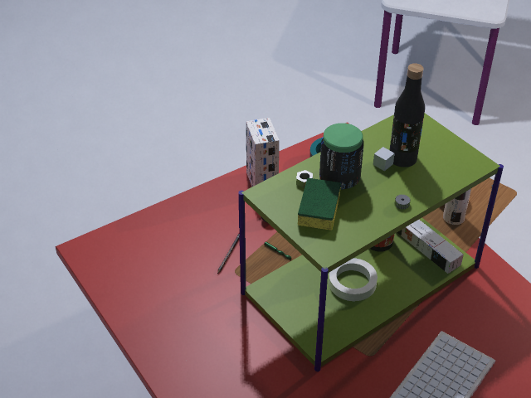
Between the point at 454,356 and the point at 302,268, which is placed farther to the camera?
the point at 302,268

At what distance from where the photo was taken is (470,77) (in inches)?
145.43

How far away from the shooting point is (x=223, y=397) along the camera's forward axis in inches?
73.23

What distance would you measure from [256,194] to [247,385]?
15.66 inches

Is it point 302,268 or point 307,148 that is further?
point 307,148

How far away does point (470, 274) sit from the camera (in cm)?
210.6

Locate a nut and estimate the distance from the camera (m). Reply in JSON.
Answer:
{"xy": [303, 177], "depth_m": 1.872}

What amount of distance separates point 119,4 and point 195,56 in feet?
1.784

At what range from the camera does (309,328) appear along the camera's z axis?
1.967 metres

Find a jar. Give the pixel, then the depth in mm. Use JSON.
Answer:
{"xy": [342, 154], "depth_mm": 1784}

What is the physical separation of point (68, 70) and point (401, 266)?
2085mm

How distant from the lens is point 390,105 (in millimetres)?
3558

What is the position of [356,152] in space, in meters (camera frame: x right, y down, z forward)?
(0.178, -0.090, 1.790)

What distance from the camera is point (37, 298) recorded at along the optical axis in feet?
9.326

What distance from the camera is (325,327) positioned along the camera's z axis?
197.1cm

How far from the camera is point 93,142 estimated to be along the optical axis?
3391 mm

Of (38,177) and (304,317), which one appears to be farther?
(38,177)

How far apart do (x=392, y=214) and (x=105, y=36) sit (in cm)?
240.5

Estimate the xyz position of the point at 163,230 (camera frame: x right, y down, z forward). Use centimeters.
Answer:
(-24.6, 7.7, 220.3)
